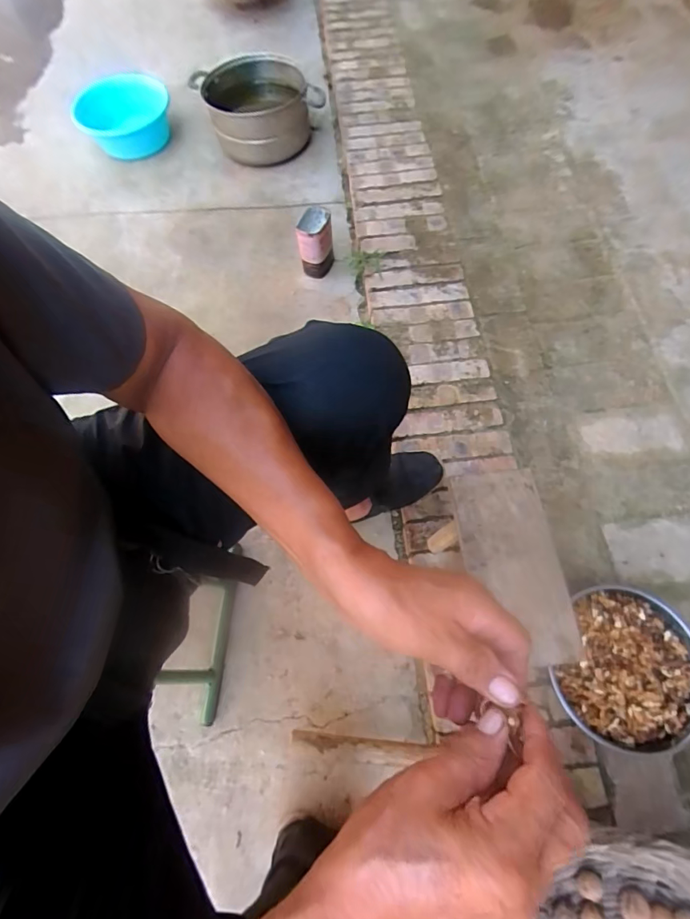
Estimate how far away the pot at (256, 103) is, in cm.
121.1
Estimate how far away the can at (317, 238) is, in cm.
103.1
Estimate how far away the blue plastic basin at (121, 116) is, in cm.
128.0
